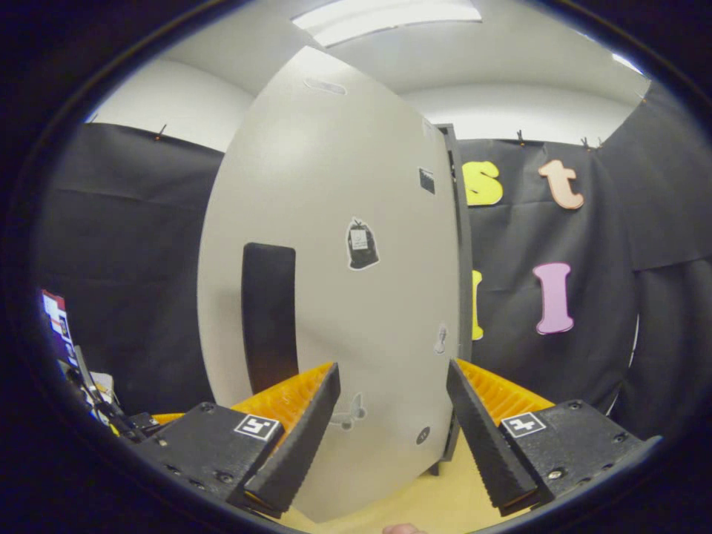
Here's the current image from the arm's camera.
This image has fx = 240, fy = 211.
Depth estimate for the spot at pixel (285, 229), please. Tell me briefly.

Approximately 0.171 m.

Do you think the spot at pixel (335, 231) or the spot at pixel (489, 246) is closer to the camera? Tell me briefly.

The closer one is the spot at pixel (335, 231).

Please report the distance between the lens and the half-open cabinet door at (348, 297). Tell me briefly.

Its depth is about 0.204 m.

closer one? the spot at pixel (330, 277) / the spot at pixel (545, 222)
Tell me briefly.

Looks like the spot at pixel (330, 277).

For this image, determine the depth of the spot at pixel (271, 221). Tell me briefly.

Somewhere near 0.163 m.

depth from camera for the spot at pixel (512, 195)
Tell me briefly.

0.712 m, roughly.

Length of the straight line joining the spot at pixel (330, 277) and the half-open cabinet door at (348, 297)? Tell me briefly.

Approximately 0.027 m.

